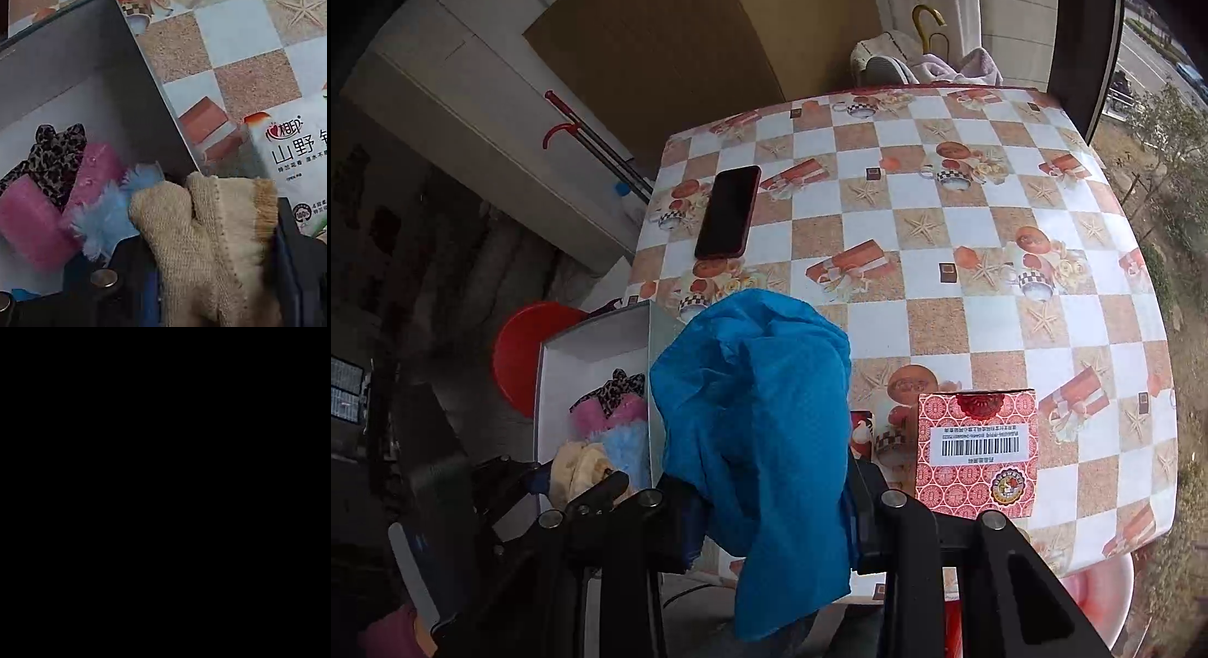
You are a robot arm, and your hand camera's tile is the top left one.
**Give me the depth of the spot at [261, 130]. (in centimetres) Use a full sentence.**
The spot at [261, 130] has a depth from the camera of 22.9 cm.

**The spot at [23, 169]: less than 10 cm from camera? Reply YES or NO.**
NO

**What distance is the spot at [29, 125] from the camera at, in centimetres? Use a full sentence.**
Along the camera's viewing axis, the spot at [29, 125] is 33.2 cm out.

